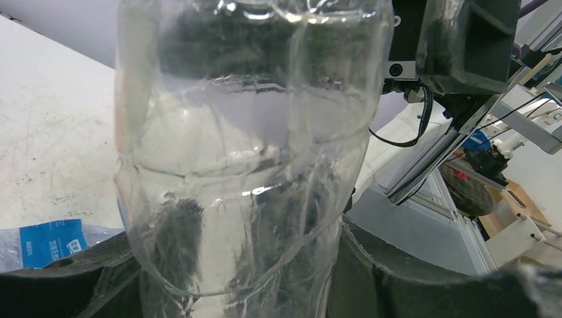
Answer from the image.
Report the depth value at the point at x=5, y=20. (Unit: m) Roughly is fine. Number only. 0.65
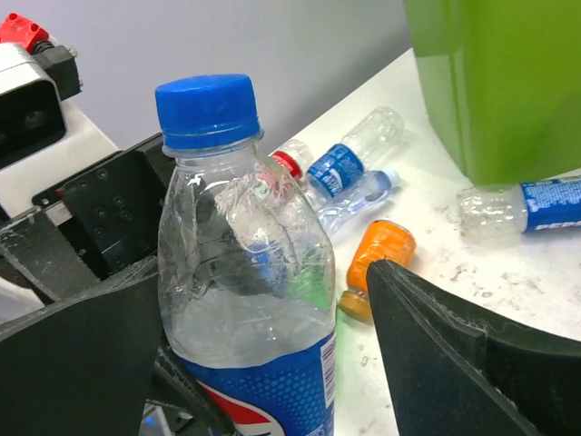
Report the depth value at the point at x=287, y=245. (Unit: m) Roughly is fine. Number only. 0.12
